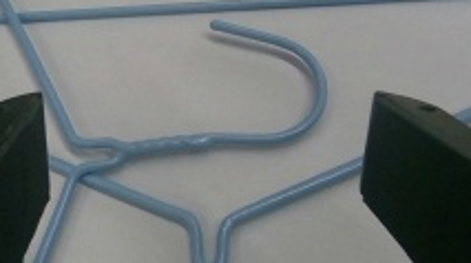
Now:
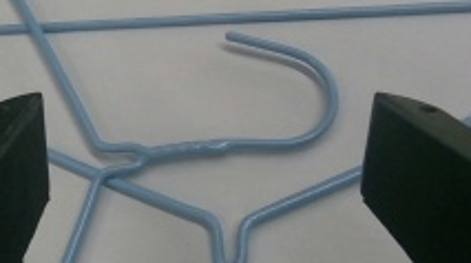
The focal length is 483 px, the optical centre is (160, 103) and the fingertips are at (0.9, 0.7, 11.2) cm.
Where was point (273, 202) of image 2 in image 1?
[256, 200]
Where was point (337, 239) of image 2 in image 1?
[322, 240]
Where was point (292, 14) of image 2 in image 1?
[281, 1]
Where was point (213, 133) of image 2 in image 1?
[195, 128]
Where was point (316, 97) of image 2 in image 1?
[304, 89]
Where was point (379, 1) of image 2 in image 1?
out of view
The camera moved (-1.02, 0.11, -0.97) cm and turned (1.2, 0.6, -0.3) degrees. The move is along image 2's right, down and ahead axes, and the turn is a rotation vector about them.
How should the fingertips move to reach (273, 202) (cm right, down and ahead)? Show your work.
Match in image 1: (256, 200)
Lens distortion: small
Without the rotation = (256, 200) rotated by (-1.2, -0.6, 0.3) degrees = (251, 211)
Shift in x = 251 - 273 = -22 px
Pixels from centre = 251 - 160 = 91 px
Depth = (focal length · move right - pixels from centre · move ahead) / shift = (483 · (-1.02) - 91 · (-0.97)) / (-22) = (-492.66 - (-88.27)) / (-22) = -404.39 / (-22) = 18.4 cm
Right of the camera = (x - centre x) · depth / focal length = (273 - 160) · 18.4 / 483 = 4.3 cm
Down from the camera = (y - centre y) · depth / focal length = (202 - 103) · 18.4 / 483 = 3.8 cm
Offset = (right, down, depth) - fingertips = (4.3, 3.8, 18.4) - (0.9, 0.7, 11.2) = (3.4, 3.1, 7.2) cm
Between the fingers? no
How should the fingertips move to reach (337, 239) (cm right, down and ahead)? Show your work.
Match in image 1: (322, 240)
Lens distortion: small
Without the rotation = (322, 240) rotated by (-1.2, -0.6, 0.3) degrees = (317, 251)
Shift in x = 317 - 337 = -20 px
Pixels from centre = 317 - 160 = 157 px
Depth = (focal length · move right - pixels from centre · move ahead) / shift = (483 · (-1.02) - 157 · (-0.97)) / (-20) = (-492.66 - (-152.29)) / (-20) = -340.37 / (-20) = 17.0 cm
Right of the camera = (x - centre x) · depth / focal length = (337 - 160) · 17.0 / 483 = 6.2 cm
Down from the camera = (y - centre y) · depth / focal length = (239 - 103) · 17.0 / 483 = 4.8 cm
Offset = (right, down, depth) - fingertips = (6.2, 4.8, 17.0) - (0.9, 0.7, 11.2) = (5.3, 4.1, 5.8) cm
Between the fingers? no
